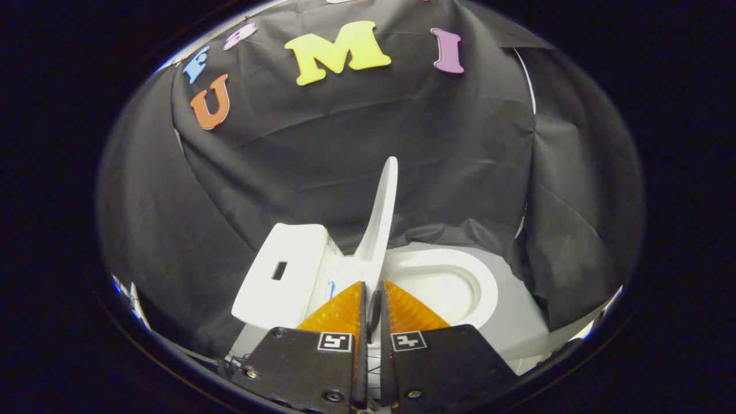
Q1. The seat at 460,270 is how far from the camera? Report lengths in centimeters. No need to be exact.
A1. The camera is 58 centimeters from the seat at 460,270.

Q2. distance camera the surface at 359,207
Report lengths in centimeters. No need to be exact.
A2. Close to 108 centimeters.

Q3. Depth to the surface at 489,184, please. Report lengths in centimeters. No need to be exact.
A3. Approximately 84 centimeters.

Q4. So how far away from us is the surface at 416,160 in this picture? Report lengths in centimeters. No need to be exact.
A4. Maybe 87 centimeters.

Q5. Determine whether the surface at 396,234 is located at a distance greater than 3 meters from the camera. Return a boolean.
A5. false

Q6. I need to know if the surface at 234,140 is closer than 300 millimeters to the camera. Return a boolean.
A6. false

